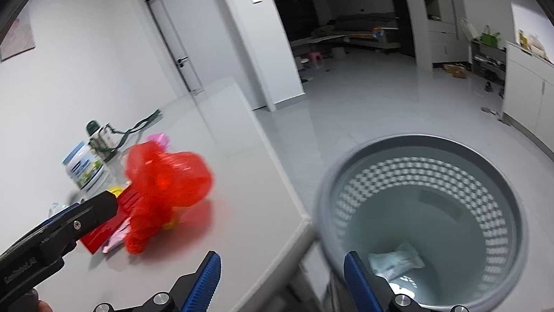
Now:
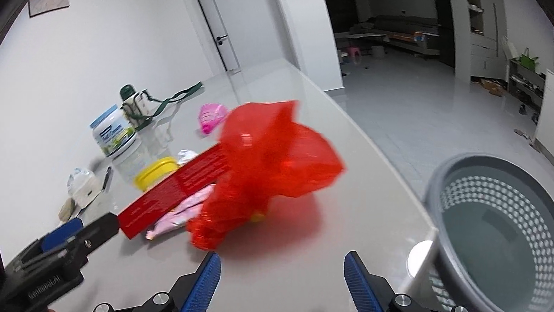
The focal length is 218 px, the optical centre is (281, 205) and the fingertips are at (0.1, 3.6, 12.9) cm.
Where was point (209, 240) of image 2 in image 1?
[135, 246]
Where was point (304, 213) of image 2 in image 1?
[202, 218]
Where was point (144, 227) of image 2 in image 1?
[101, 243]
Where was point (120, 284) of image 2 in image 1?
[92, 291]
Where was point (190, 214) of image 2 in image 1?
[129, 229]
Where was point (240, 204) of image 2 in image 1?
[150, 216]
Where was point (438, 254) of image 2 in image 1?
[317, 240]
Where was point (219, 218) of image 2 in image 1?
[138, 228]
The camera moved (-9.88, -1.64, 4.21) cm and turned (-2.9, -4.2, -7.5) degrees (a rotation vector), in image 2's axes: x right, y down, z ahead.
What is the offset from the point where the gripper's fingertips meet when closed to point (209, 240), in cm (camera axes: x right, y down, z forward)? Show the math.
In image 1: (135, 246)
Lens distortion: too large to triangulate
Depth by eye ≈ 19.7 cm
Right of the camera ≈ -6.9 cm
Down from the camera ≈ 3.3 cm
From the fingertips = (right, down, depth) − fingertips = (-6.9, 3.3, 19.7) − (0.1, 3.6, 12.9) = (-7.0, -0.3, 6.8) cm
Between the fingers? no
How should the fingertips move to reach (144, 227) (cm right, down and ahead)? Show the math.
In image 1: (101, 243)
Lens distortion: too large to triangulate
Depth by eye ≈ 23.5 cm
Right of the camera ≈ -17.3 cm
Down from the camera ≈ 2.8 cm
From the fingertips = (right, down, depth) − fingertips = (-17.3, 2.8, 23.5) − (0.1, 3.6, 12.9) = (-17.4, -0.8, 10.6) cm
Between the fingers? no
